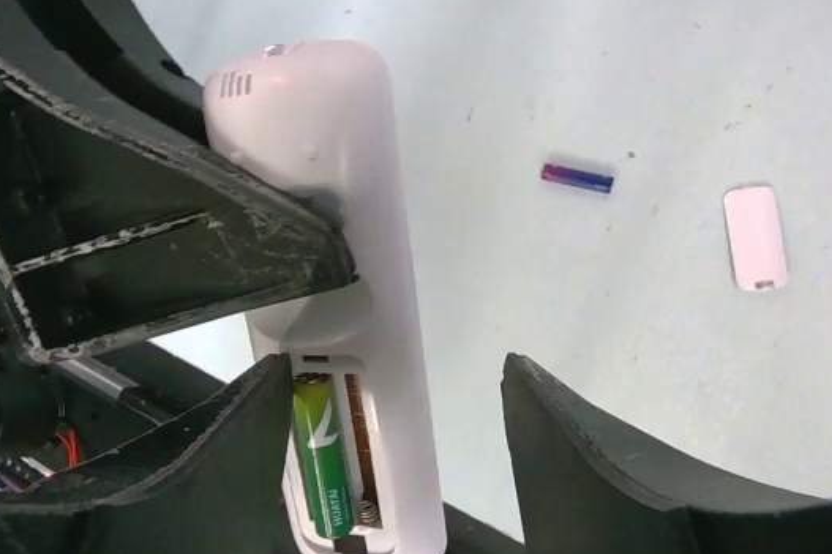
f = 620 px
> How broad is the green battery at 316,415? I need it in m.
0.011 m
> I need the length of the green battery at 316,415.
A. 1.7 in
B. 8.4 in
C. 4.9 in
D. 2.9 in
A. 1.7 in
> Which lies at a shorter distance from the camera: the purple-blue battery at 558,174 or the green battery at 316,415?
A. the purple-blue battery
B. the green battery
B. the green battery
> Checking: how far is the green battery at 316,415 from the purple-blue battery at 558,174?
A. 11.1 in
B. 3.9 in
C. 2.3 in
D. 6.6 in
A. 11.1 in
